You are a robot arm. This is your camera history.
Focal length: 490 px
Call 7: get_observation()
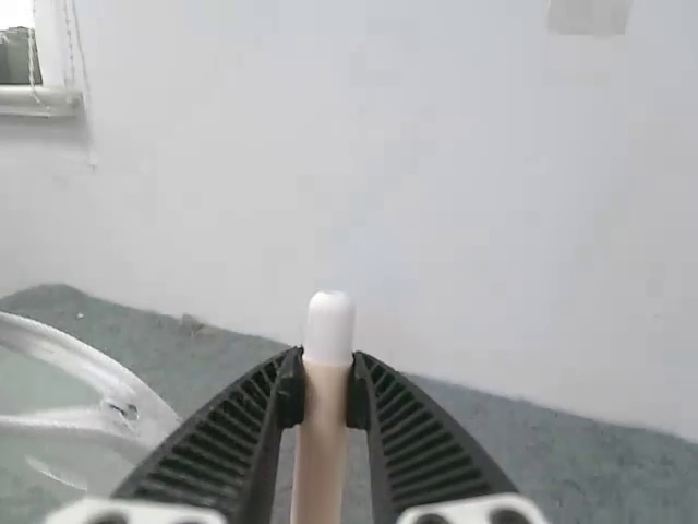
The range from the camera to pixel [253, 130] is 52.7 cm.
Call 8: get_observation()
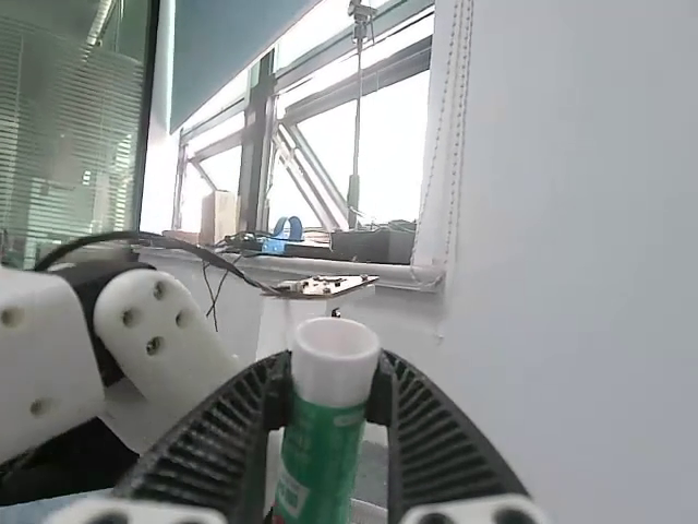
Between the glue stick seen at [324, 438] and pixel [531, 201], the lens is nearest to the glue stick seen at [324, 438].
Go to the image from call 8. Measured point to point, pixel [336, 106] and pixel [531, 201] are 80.8 cm apart.
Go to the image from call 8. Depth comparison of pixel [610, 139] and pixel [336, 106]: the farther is pixel [336, 106].
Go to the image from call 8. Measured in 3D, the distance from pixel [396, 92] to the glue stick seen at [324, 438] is 98.7 cm.
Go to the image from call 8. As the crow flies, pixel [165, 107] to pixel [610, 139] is 242.9 cm.
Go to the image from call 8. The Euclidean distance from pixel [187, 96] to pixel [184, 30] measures 32.6 cm.
